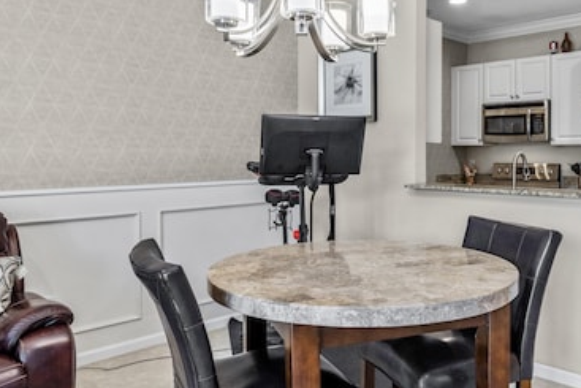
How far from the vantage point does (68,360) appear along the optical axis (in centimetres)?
235

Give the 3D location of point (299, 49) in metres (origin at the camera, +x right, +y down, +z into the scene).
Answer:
(0.08, -1.09, 4.30)

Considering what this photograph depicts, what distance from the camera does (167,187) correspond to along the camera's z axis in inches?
143

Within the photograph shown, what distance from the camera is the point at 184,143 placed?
12.5ft

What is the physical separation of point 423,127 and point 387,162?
333 mm

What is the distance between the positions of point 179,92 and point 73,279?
1294 millimetres

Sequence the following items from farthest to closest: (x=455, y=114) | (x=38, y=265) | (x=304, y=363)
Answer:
(x=455, y=114)
(x=38, y=265)
(x=304, y=363)

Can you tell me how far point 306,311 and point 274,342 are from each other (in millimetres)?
1673

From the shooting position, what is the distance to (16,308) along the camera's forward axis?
2482 mm

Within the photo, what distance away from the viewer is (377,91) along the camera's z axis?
12.3 ft

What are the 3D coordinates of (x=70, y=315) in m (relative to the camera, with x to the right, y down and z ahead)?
(-0.88, 0.49, 2.43)

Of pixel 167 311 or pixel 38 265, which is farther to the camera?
pixel 38 265

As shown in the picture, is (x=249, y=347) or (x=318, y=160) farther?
(x=318, y=160)

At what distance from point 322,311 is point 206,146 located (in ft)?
8.72

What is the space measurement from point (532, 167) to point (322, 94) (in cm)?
251

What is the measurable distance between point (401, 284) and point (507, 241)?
2.39ft

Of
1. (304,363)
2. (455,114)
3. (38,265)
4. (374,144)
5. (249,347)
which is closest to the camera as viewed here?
(304,363)

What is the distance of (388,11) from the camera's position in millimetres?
2098

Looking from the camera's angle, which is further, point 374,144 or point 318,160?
point 374,144

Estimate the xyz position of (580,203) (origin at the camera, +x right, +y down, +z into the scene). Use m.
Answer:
(1.45, 0.05, 2.73)

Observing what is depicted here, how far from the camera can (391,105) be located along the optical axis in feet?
12.0

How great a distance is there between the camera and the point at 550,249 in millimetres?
1868

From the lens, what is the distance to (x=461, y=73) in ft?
18.6
